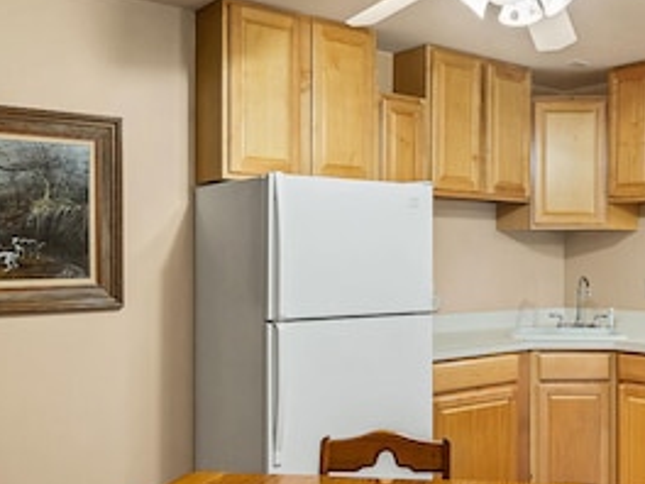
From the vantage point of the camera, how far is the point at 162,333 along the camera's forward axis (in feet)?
11.9

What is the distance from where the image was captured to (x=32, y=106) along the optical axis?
3.38 meters

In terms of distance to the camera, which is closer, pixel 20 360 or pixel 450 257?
pixel 20 360

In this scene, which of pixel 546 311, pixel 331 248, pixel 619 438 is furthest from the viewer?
pixel 546 311

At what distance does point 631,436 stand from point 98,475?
2.40 m

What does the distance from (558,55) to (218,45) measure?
5.64ft

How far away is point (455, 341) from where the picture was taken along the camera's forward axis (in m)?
4.14

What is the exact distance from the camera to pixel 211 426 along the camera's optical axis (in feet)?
11.5

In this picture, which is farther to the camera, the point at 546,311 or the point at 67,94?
the point at 546,311

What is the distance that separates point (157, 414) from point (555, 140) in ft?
7.97

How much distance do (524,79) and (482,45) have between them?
467 millimetres

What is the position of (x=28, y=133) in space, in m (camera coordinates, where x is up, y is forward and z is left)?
(0.41, 3.35, 1.07)

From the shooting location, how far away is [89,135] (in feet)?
11.3

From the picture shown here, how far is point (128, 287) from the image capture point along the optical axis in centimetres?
355

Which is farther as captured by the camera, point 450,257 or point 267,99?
point 450,257

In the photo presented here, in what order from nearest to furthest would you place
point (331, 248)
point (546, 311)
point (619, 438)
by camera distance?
point (331, 248), point (619, 438), point (546, 311)

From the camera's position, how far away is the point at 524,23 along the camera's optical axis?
214 centimetres

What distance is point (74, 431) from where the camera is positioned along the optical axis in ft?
11.3

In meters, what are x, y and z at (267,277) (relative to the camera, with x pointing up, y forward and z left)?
(-0.13, 3.06, 0.18)

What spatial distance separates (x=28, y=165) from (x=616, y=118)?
281 centimetres

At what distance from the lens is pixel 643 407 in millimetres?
3684

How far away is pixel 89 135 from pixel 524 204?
2.18 m

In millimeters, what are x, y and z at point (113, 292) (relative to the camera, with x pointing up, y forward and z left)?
(-204, 3499, 810)
